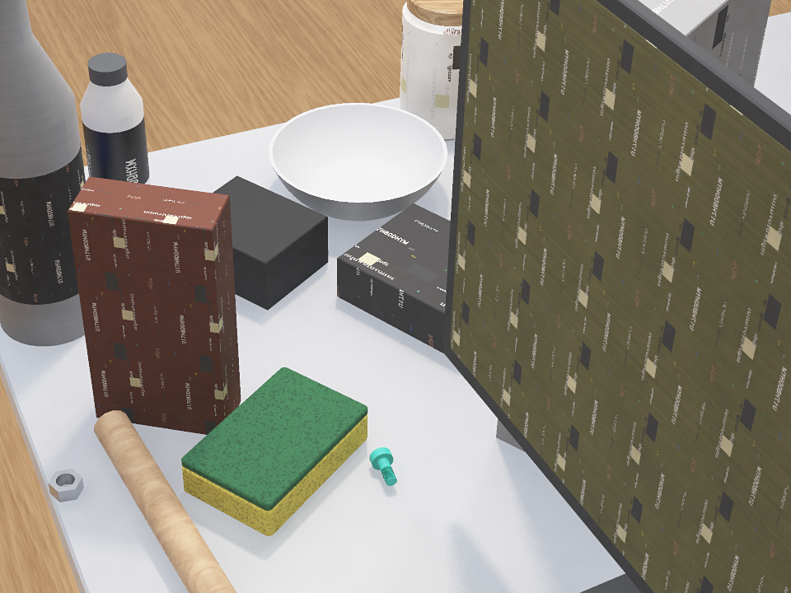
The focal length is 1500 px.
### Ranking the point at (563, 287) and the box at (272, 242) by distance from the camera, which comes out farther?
The box at (272, 242)

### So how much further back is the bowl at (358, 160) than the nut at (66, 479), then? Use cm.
~29.5 centimetres

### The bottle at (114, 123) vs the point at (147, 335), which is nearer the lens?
The point at (147, 335)

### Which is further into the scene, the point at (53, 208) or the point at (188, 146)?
The point at (188, 146)

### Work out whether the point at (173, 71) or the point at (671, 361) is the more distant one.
The point at (173, 71)

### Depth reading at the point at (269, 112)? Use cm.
~251.2 centimetres

